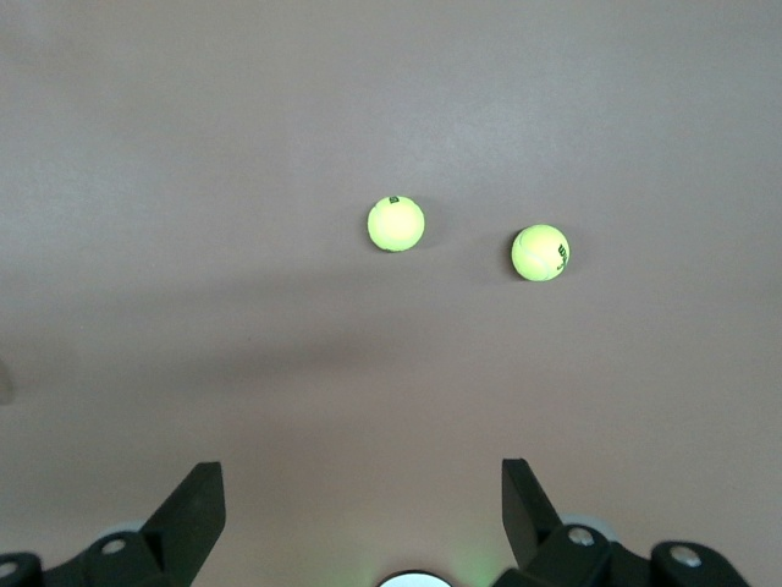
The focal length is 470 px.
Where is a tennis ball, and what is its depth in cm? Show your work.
Location: (395, 223)
Opposite edges: (368, 223), (424, 223)
Span in pixels = 424 - 368 = 56 px
Actual span ≈ 6.6 cm
Distance from the camera = focal length · actual span / span in pixels = 470 · 6.6 / 56 = 55.4 cm
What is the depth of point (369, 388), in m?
0.651
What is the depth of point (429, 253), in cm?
61.2
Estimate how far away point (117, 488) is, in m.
0.688
